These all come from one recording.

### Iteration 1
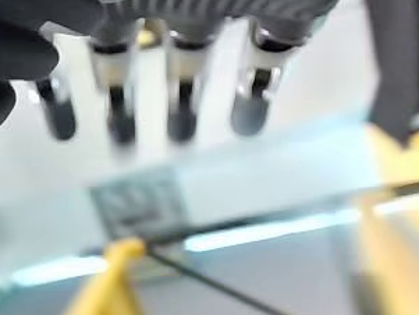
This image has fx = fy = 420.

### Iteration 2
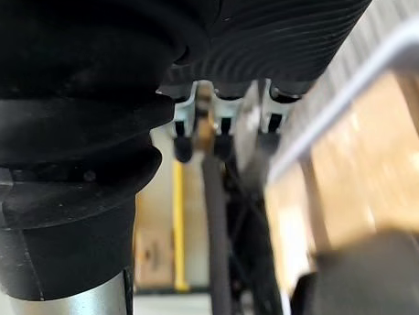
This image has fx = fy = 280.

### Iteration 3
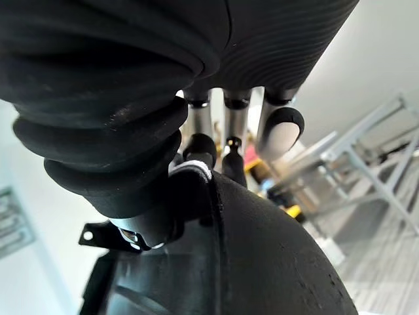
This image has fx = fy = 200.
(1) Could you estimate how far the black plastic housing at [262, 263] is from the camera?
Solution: 6.1 centimetres
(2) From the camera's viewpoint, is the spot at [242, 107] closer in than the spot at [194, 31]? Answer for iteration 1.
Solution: no
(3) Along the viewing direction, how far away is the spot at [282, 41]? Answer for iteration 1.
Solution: 12.9 centimetres
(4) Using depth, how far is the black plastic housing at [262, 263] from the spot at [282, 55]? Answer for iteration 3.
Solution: 7.1 centimetres
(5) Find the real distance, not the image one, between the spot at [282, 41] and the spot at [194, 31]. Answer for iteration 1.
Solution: 2.5 centimetres
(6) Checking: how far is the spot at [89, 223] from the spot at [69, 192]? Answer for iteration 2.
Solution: 1.4 centimetres
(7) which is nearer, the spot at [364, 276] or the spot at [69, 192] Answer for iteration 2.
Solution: the spot at [69, 192]
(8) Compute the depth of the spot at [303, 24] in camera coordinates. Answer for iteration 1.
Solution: 11.5 centimetres
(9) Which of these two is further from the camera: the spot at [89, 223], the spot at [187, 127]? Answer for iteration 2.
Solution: the spot at [187, 127]
